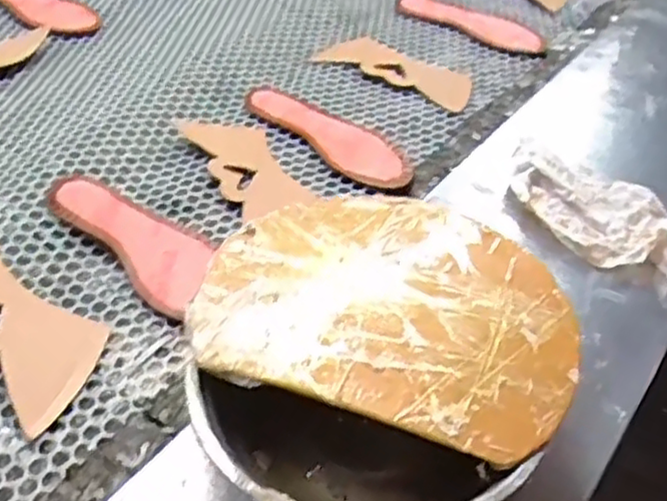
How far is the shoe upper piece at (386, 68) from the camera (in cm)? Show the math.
Endpoints: (324, 48), (469, 100)
Real span ≈ 19.3 cm
Apparent span = √((469 - 324)² + (100 - 48)²) = 154 px
Focal length ≈ 710 px
Depth = focal length · real span / apparent span = 710 · 19.3 / 154 = 89.0 cm
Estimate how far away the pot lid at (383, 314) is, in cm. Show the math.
Endpoints: (212, 259), (579, 379)
Real span ≈ 25.8 cm
Apparent span = √((579 - 212)² + (379 - 259)²) = 386 px
Depth = focal length · real span / apparent span = 710 · 25.8 / 386 = 47.5 cm
